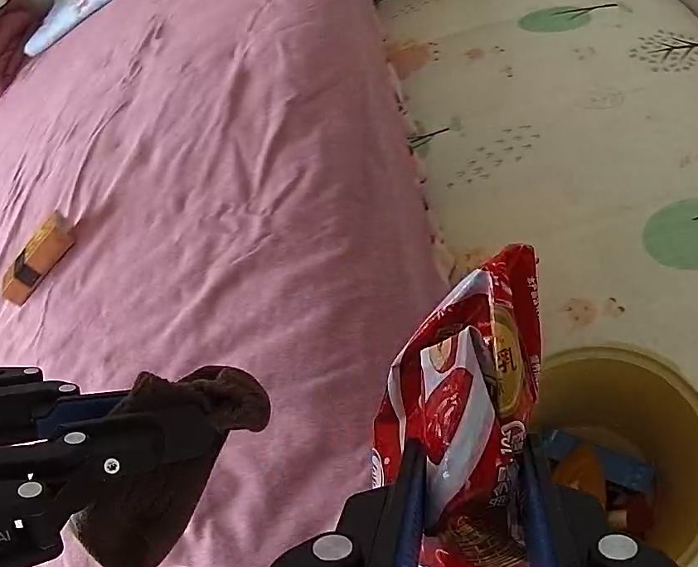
Between the red snack bag at (473, 423) and the spot at pixel (235, 203), the object deeper in the scene is the spot at pixel (235, 203).
The depth of the pink bed at (208, 166) is 50.0 cm.
The segment joining the spot at pixel (235, 203) and the yellow bin at (689, 431) has a length of 53.5 cm.
The z-distance from the camera to the patterned floor mat at (639, 116) is 93.1 cm.
Between the patterned floor mat at (639, 116) and the red snack bag at (473, 423), the distance is 109.4 cm.
Measured from the camera, the orange box at (38, 257) is 53.6 cm away.
The camera's distance to the yellow bin at (689, 431) comes out to 45.8 cm.
